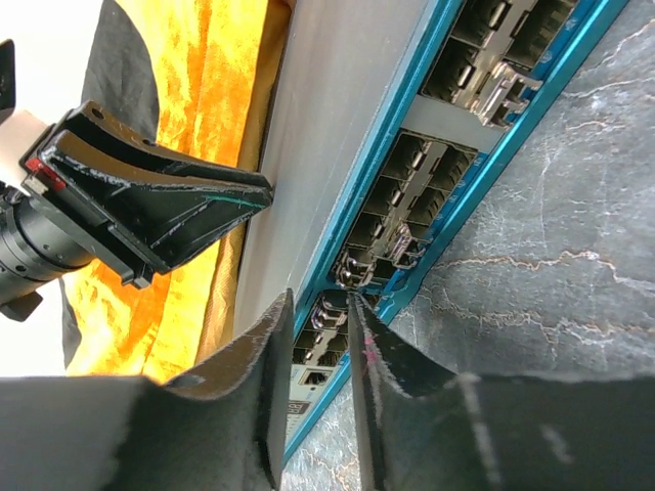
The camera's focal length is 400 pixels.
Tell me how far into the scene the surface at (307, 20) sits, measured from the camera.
258 millimeters
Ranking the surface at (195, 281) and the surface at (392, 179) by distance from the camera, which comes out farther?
The surface at (195, 281)
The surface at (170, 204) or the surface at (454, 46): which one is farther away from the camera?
The surface at (170, 204)
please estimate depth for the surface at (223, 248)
386 millimeters
